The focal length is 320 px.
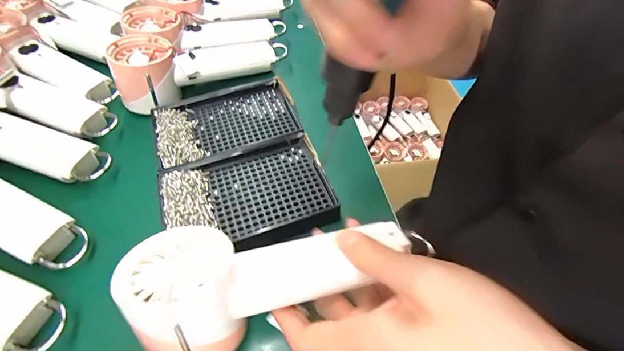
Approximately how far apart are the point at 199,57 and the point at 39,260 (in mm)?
240

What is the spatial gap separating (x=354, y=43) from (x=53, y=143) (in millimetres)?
296

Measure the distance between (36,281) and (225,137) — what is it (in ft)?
0.587

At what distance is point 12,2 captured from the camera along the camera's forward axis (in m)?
0.406

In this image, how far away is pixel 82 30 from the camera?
0.416 m

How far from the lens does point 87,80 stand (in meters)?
0.354

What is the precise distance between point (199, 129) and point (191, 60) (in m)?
0.083

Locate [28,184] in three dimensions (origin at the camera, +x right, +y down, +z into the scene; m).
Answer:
(-0.243, 0.008, 0.277)

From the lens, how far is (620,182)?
0.170 metres

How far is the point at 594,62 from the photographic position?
0.172m

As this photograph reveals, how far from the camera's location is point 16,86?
0.326 metres

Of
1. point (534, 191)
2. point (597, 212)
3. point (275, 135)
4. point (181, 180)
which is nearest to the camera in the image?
point (597, 212)

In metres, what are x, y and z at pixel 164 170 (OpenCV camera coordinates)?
(-0.127, -0.004, 0.279)

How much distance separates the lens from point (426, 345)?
0.146 metres

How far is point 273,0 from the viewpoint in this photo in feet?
1.587

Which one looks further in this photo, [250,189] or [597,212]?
[250,189]

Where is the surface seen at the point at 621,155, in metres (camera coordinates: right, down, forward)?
(0.159, -0.010, 0.166)

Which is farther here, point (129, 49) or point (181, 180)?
point (129, 49)

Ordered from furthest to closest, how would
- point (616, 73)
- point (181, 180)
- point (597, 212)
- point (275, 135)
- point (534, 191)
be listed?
point (275, 135)
point (181, 180)
point (534, 191)
point (597, 212)
point (616, 73)

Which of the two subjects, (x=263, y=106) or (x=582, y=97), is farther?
(x=263, y=106)

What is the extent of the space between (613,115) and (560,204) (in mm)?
63

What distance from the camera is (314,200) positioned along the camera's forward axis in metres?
0.269

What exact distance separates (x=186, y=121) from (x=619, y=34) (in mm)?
325
